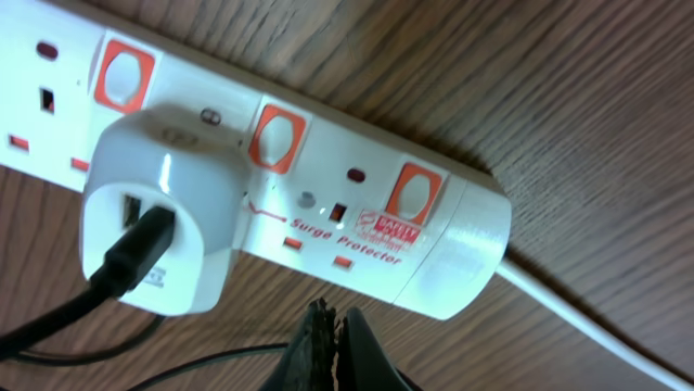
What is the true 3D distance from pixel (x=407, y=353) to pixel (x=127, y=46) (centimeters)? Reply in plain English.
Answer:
About 20.6 cm apart.
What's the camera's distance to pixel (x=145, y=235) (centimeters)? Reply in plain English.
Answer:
Around 9.0 cm.
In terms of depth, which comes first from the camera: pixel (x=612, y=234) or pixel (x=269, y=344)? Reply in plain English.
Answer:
Pixel (x=612, y=234), I think.
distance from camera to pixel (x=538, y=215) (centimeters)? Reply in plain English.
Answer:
Its depth is about 16.0 cm.
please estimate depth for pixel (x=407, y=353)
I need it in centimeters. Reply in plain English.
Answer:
Around 21.2 cm.
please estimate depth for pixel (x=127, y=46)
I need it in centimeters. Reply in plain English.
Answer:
Close to 11.4 cm.
